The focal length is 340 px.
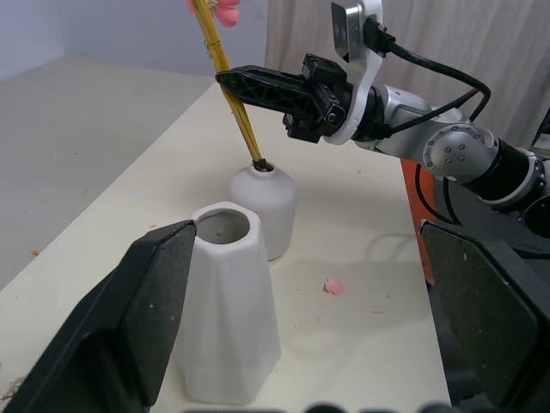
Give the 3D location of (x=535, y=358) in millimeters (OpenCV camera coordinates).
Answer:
(47, 27, 60)

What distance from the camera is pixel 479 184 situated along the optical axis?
0.309m

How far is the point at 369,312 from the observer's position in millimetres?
306

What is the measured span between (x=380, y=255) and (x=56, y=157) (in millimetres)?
453

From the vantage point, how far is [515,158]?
0.295 metres

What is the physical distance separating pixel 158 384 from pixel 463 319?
7.1cm

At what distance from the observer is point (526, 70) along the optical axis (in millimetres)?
1163

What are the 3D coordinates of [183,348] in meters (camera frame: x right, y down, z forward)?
(-0.057, 0.087, 0.208)

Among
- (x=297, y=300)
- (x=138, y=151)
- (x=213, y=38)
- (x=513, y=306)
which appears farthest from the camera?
(x=138, y=151)

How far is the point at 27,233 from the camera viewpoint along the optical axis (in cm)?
35.1

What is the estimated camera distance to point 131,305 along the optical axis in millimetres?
61

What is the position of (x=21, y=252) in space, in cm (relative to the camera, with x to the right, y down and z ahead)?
(-25.2, 4.4, 33.0)

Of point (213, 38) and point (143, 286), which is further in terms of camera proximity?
point (213, 38)

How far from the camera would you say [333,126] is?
0.872ft

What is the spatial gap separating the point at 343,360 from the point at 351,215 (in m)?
0.191

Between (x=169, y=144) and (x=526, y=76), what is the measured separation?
1.291 metres

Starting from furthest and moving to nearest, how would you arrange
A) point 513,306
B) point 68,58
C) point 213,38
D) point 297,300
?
point 68,58 → point 297,300 → point 213,38 → point 513,306

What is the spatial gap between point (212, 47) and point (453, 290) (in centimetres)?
23.9

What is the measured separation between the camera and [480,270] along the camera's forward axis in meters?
0.074

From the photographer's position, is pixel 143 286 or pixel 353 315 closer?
pixel 143 286

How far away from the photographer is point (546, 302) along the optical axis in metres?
0.061

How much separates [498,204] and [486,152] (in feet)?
0.202

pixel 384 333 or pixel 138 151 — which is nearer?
pixel 384 333
